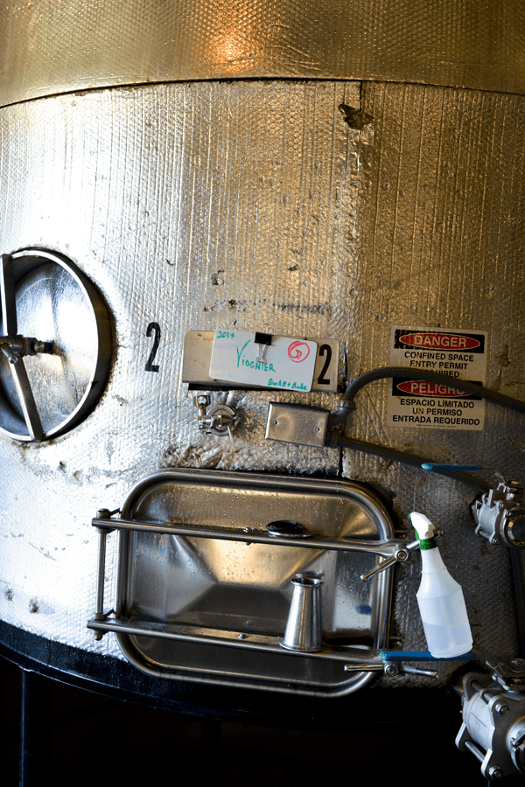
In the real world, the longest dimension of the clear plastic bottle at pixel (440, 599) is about 0.9 feet.
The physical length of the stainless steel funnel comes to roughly 0.5 feet.
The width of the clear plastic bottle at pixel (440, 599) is 0.3 feet.
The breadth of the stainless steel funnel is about 0.2 feet.
